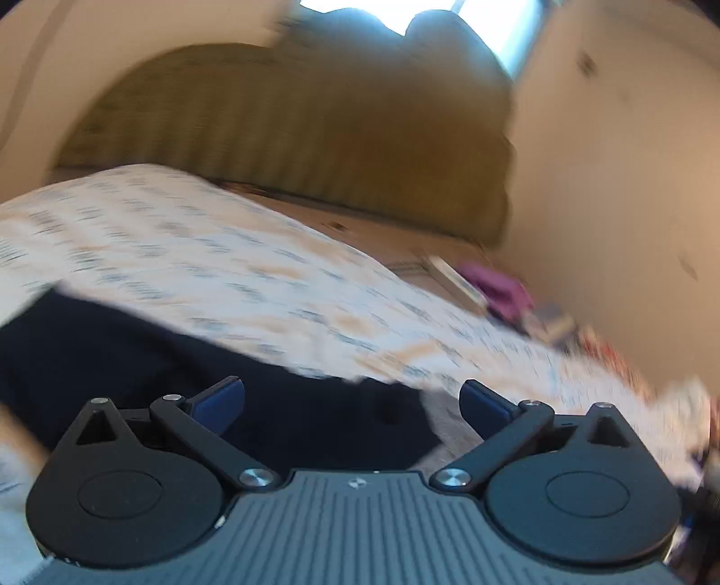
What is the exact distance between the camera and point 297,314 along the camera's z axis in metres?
0.33

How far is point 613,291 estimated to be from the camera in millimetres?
1533

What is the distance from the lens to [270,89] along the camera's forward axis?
62.1 cm

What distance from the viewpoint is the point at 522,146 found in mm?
1542

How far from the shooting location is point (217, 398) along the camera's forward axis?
0.11m

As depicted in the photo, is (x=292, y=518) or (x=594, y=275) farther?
(x=594, y=275)

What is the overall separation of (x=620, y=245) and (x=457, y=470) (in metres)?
2.14

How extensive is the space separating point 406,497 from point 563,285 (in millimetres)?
2114

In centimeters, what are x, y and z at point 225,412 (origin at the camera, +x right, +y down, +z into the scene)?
(-4.9, 4.2, 11.6)

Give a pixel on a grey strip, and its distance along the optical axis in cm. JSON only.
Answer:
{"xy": [446, 432], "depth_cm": 28.1}

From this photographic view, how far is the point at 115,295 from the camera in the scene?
22.6 centimetres

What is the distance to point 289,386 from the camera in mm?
238

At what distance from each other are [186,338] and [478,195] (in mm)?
1482

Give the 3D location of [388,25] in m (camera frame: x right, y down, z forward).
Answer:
(0.092, -0.773, 0.697)

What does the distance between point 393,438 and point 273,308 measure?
16.8 cm

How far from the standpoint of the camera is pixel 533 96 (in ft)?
4.48

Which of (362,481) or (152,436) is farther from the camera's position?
(152,436)

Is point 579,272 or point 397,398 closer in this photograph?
point 397,398

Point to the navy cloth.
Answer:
(135, 360)
